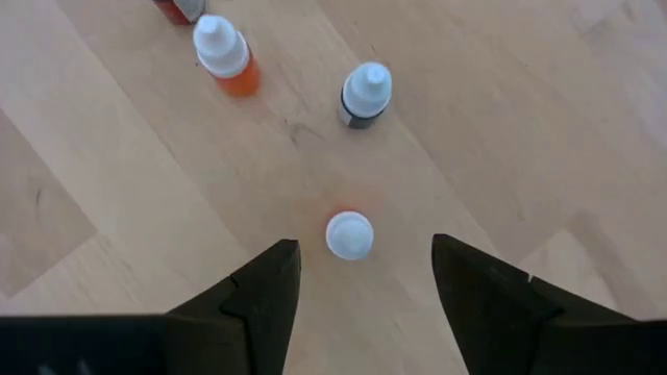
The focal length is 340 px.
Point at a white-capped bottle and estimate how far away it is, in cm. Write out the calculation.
Position in the image: (349, 234)
Opposite edges: (325, 235), (373, 235)
Size in pixels = 373 − 325 = 48 px
Real size ≈ 1.6 cm
Depth = focal length × real size / size in pixels = 340 × 1.6 / 48 = 11.3 cm
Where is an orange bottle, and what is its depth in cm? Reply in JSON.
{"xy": [226, 54], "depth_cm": 11.2}
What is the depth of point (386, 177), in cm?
15.2
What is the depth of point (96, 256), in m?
0.146
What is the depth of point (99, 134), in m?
0.147
